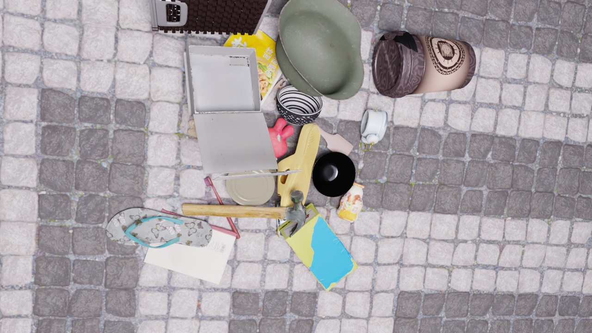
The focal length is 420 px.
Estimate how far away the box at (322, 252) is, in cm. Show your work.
Edges: (285, 220), (334, 286)
Physical span parallel to the image plane: about 22.4 cm
Span in the image = sqrt((334 - 285)^2 + (286 - 220)^2) = 82 px
Depth = focal length * physical span / span in the image = 420 * 22.4 / 82 = 114.7 cm
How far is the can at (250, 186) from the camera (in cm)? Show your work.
Edges: (225, 187), (275, 187)
Physical span parallel to the image plane: about 12.9 cm
Span in the image = 275 - 225 = 50 px
Depth = focal length * physical span / span in the image = 420 * 12.9 / 50 = 108.4 cm
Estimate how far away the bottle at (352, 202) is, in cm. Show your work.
Edges: (359, 184), (344, 220)
Physical span parallel to the image plane: about 11.0 cm
Span in the image = sqrt((359 - 344)^2 + (220 - 184)^2) = 39 px
Depth = focal length * physical span / span in the image = 420 * 11.0 / 39 = 118.5 cm
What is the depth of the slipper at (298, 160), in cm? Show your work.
Edges: (305, 124), (286, 207)
Physical span parallel to the image plane: about 22.4 cm
Span in the image = sqrt((305 - 286)^2 + (207 - 124)^2) = 85 px
Depth = focal length * physical span / span in the image = 420 * 22.4 / 85 = 110.7 cm
